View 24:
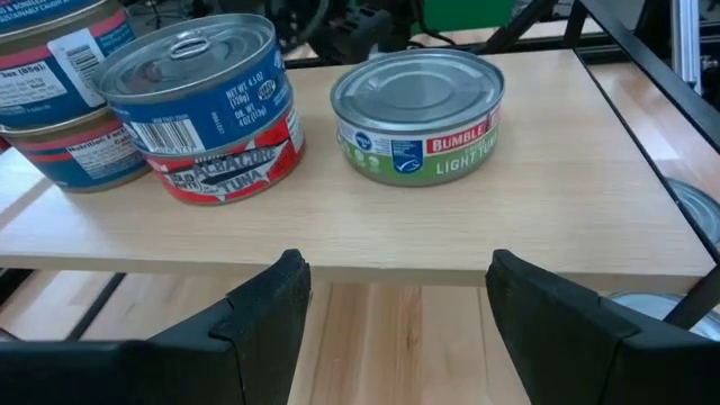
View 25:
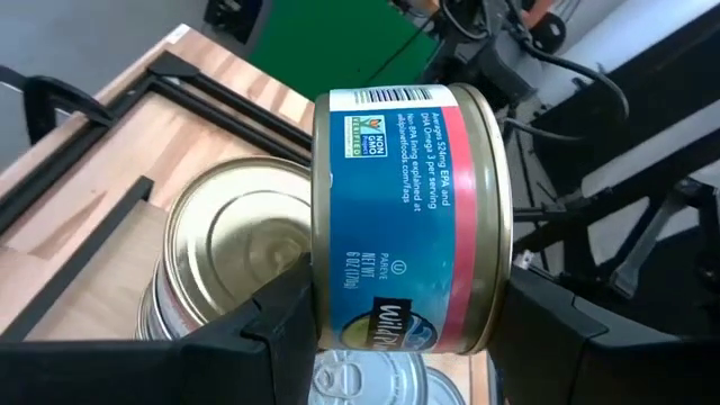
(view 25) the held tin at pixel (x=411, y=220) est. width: 5 cm
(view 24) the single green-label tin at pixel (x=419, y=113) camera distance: 16 cm
